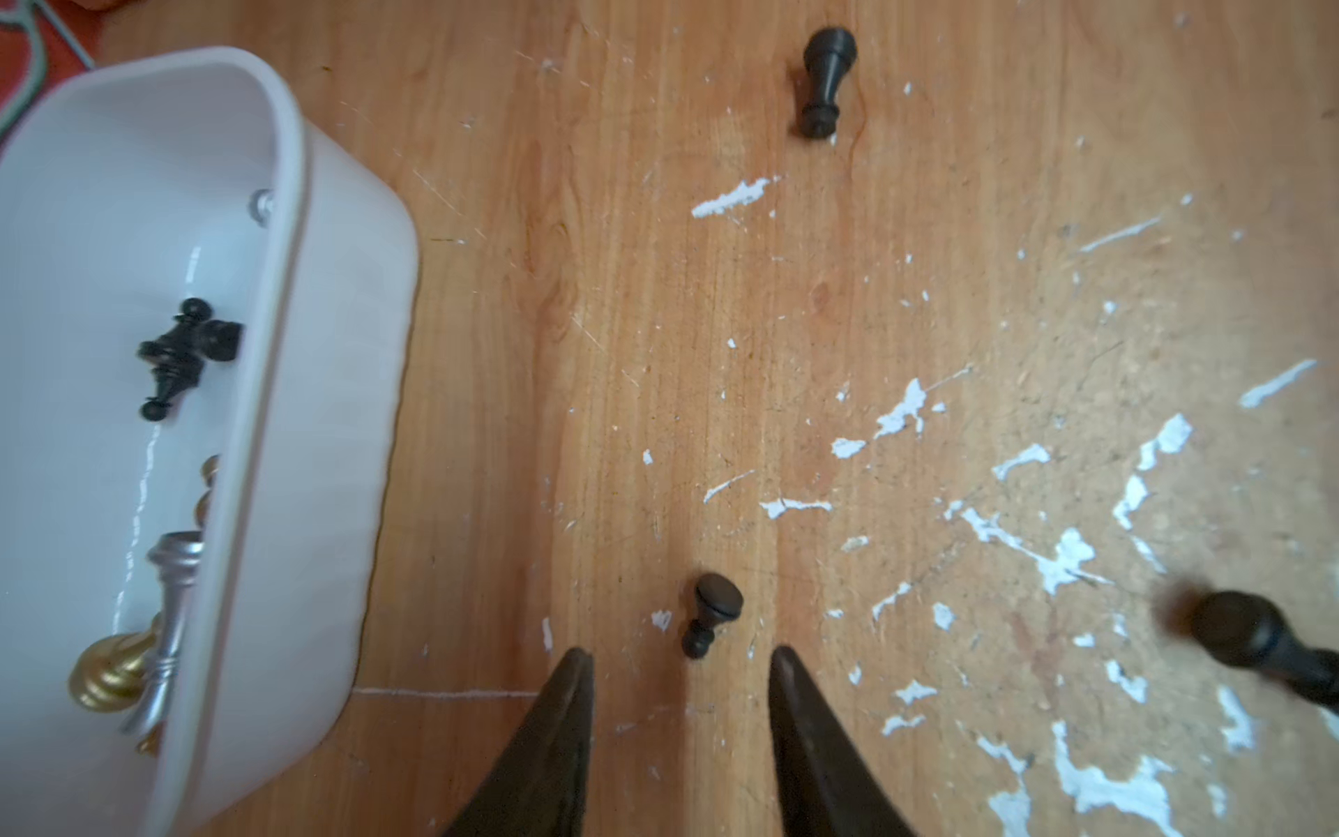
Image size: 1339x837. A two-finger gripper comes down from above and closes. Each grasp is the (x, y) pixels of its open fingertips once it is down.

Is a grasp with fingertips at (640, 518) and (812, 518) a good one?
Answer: No

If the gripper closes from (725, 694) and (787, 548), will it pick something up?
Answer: No

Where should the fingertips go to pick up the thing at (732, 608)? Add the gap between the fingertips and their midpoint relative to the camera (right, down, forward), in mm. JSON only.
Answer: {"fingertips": [[634, 594], [809, 622]], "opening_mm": 55, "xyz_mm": [13, 60, 147]}

